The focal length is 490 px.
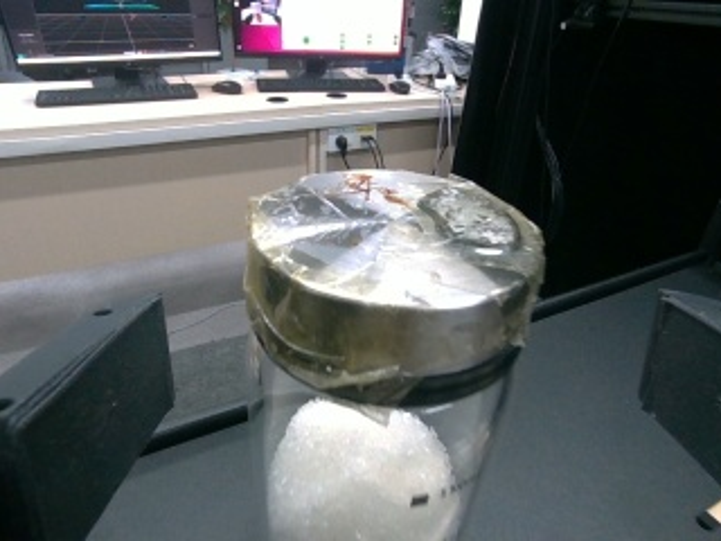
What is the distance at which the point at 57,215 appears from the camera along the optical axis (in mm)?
1377

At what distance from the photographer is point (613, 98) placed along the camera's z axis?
117.5cm

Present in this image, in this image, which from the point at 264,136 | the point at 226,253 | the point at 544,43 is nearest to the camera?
the point at 544,43

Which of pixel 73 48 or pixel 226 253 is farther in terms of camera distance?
pixel 226 253

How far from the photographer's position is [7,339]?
65.54 inches

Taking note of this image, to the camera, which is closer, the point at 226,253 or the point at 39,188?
the point at 39,188

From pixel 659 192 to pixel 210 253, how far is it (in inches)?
68.25

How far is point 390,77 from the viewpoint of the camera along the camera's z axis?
196.9 centimetres

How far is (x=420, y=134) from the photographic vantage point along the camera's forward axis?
67.65 inches

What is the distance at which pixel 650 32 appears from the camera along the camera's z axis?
107.0 centimetres

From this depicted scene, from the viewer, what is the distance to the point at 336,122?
5.132ft

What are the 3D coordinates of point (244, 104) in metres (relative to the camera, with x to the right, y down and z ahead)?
(-0.364, -0.520, 1.538)

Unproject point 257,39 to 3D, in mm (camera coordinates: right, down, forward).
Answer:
(-382, -860, 1822)

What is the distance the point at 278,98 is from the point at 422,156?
541 millimetres

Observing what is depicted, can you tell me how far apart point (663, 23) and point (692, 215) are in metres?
0.417

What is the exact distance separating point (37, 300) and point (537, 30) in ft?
6.244

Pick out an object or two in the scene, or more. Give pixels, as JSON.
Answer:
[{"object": "glass jar", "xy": [388, 339]}]

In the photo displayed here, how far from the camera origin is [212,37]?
1.788 m
